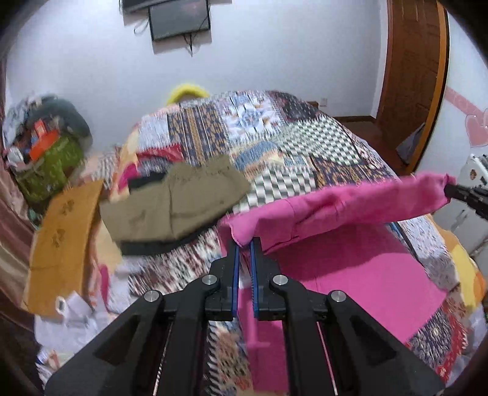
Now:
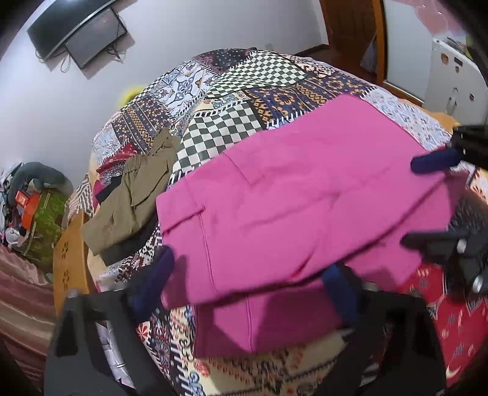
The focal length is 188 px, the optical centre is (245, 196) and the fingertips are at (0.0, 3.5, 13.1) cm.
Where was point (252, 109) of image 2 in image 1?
[316, 182]
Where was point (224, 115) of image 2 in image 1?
[294, 179]
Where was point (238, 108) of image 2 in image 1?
[305, 176]
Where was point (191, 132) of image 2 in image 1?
[264, 182]
